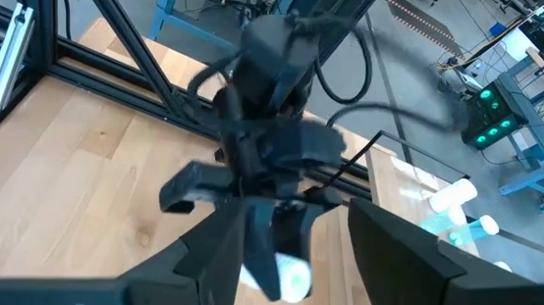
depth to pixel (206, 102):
58.4 cm
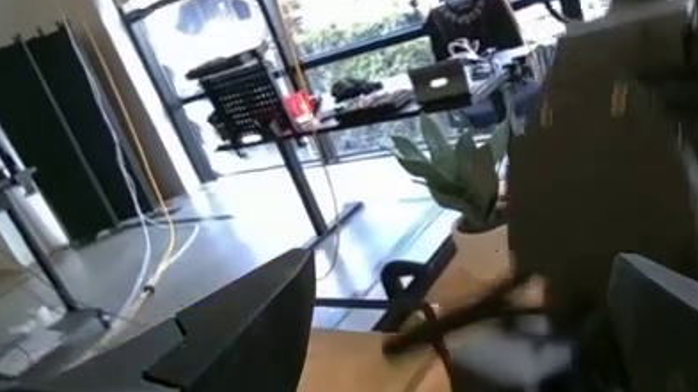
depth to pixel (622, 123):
17.8 cm
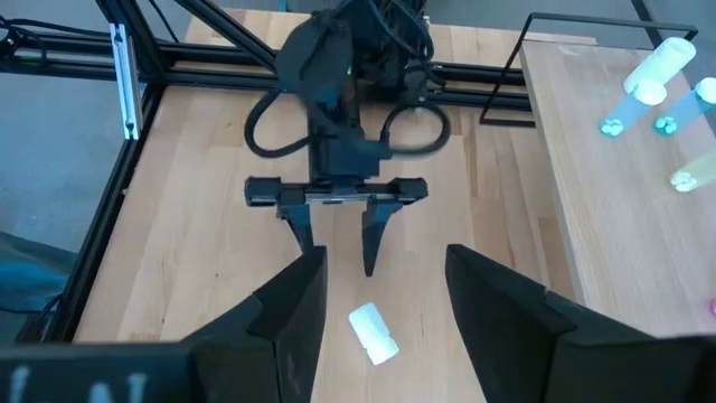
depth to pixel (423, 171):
52.5 cm
